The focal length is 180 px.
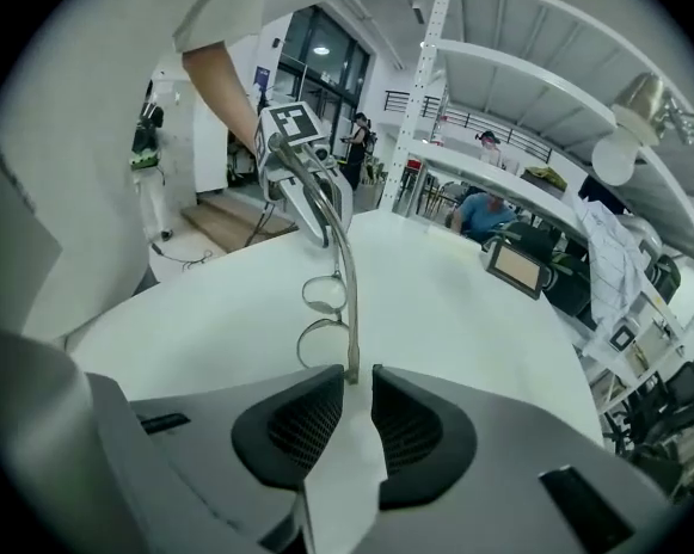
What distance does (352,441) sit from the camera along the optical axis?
0.326ft

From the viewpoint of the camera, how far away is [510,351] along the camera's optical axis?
0.18m

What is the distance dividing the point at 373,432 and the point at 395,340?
9.1 cm

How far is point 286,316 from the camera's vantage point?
0.583 feet

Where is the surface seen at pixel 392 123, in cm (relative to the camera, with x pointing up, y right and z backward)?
(516.0, 144.3, -482.9)

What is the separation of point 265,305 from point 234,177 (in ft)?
11.10

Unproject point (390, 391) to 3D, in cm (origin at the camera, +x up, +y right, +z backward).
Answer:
(-5.9, 2.1, -8.2)

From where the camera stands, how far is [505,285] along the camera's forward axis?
33.1cm

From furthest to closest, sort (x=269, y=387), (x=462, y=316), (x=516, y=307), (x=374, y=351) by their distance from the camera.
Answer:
1. (x=516, y=307)
2. (x=462, y=316)
3. (x=374, y=351)
4. (x=269, y=387)

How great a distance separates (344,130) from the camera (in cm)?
483.3

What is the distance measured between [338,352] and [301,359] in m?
0.03

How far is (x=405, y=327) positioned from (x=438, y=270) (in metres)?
0.18

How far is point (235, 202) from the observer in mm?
2173

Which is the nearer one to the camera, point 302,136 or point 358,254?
point 302,136

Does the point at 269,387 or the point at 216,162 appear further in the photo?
the point at 216,162

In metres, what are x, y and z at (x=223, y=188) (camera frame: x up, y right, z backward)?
(1.364, -1.924, -2.358)

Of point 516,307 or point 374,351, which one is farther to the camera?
point 516,307

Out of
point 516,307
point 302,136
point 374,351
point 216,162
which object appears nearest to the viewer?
point 374,351

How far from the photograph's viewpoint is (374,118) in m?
4.96

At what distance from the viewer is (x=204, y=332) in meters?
0.14

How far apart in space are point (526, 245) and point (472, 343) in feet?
2.79

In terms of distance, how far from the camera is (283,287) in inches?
8.35

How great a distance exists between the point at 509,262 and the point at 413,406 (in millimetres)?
484
